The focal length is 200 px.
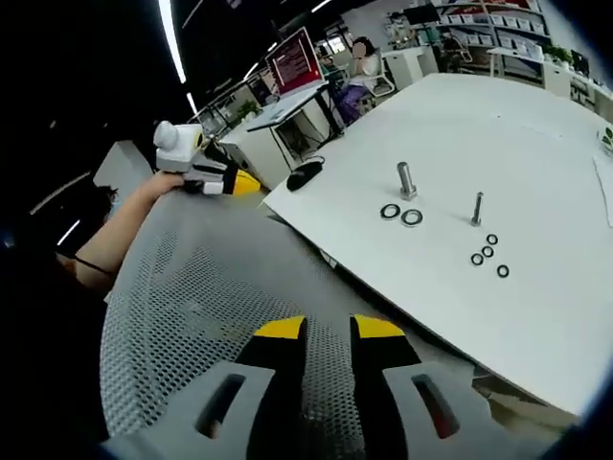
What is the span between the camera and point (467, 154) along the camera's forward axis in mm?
322

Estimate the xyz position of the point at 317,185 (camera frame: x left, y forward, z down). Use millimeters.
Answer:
(4, 504, -111)

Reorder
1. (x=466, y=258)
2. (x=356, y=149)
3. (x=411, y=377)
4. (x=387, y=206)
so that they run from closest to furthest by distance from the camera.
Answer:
(x=411, y=377), (x=466, y=258), (x=387, y=206), (x=356, y=149)

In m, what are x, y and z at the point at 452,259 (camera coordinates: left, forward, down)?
(-0.182, 0.231, 0.041)

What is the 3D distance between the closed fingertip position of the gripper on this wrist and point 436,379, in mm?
86

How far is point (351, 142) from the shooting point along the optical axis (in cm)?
57.9

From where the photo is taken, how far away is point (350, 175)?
465mm

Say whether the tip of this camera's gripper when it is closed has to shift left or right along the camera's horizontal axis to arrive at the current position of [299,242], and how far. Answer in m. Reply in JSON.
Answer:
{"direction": "left", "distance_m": 0.049}

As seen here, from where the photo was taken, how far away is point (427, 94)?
59.6 cm

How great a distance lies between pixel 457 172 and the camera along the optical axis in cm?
31.1

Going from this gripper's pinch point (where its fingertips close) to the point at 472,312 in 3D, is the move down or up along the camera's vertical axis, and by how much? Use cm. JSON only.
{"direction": "down", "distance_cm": 4.5}

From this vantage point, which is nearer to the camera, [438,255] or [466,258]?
[466,258]

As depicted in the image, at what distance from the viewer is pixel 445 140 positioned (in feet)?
1.252

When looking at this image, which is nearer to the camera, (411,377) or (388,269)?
(411,377)

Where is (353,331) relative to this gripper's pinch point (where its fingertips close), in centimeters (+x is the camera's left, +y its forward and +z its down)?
(-0.7, -3.0, -0.1)

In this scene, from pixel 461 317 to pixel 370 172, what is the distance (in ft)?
1.160

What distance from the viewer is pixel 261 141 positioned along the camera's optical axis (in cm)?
218.8

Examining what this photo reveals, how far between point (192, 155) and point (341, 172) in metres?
0.350

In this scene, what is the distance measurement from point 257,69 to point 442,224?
519.1cm

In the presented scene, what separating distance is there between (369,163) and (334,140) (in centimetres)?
24.5

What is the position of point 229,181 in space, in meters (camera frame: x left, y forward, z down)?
(0.146, 0.301, -0.078)

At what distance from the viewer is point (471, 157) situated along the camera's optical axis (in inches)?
12.33

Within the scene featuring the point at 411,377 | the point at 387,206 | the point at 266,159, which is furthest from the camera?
the point at 266,159

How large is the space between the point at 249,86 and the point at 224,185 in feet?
15.279

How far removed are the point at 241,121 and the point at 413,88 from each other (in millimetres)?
3361

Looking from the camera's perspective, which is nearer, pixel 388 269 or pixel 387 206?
pixel 388 269

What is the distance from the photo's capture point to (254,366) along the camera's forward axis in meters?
0.061
